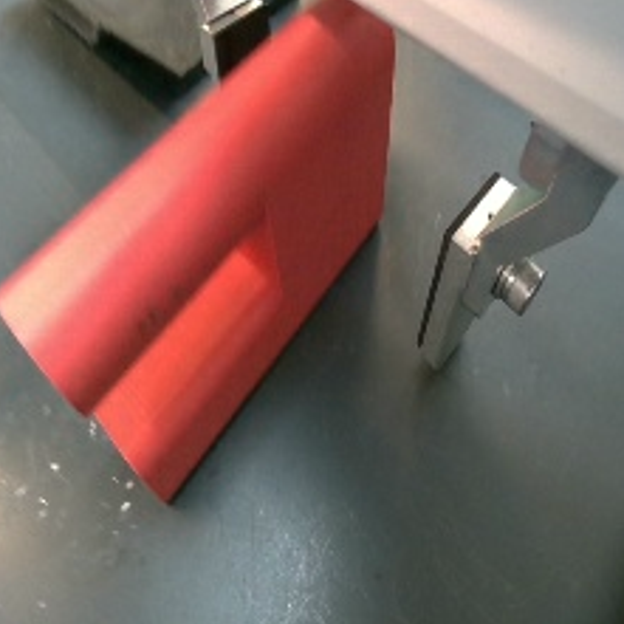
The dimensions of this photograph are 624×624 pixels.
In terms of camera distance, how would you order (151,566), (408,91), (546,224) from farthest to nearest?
(408,91)
(151,566)
(546,224)

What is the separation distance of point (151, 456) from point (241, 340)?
0.031 meters

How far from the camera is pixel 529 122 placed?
17.7cm

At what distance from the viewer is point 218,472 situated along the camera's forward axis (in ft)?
0.415

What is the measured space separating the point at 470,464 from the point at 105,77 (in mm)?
200

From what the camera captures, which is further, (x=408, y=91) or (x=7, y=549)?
(x=408, y=91)

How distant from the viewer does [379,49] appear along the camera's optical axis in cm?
11.1

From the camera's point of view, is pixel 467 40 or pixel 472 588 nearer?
pixel 467 40

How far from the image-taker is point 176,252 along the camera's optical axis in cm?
8.6

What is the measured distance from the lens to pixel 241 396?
5.05 inches

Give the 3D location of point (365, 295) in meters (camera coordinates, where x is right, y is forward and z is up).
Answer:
(0.018, 0.148, 0.004)

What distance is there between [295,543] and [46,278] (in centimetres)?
7.7

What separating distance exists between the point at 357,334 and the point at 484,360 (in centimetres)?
4.0

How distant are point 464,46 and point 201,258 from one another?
5.7cm

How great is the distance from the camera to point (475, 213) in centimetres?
10.7

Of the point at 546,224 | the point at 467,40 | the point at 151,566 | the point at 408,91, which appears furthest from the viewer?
the point at 408,91

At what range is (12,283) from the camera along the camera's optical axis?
3.10 inches

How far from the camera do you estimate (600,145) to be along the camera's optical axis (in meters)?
0.060

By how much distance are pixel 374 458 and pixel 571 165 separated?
75mm

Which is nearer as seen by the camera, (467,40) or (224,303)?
(467,40)

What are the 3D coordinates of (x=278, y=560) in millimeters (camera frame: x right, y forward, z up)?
(-9, 116, -49)

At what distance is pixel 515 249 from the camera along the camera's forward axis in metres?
0.100

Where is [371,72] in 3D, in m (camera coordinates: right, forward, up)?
(0.015, 0.111, 0.046)
